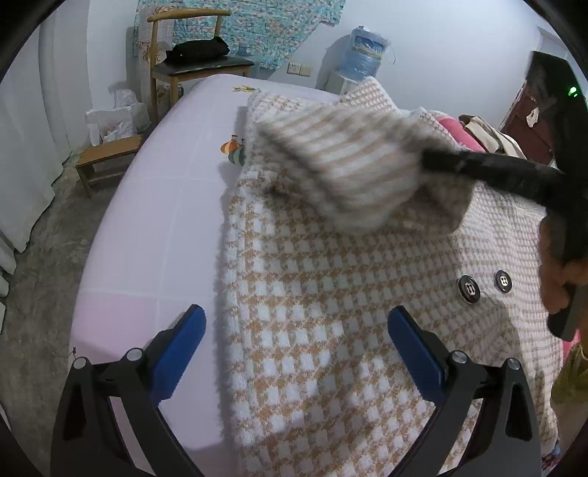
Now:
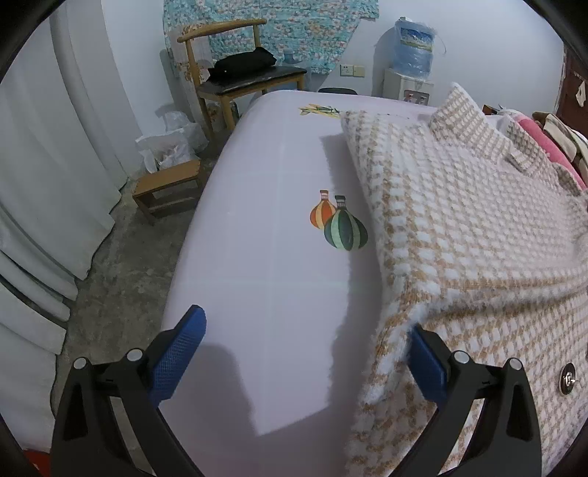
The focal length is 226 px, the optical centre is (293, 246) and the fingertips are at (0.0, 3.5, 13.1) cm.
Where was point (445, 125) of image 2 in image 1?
[350, 105]
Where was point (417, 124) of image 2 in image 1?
[323, 103]
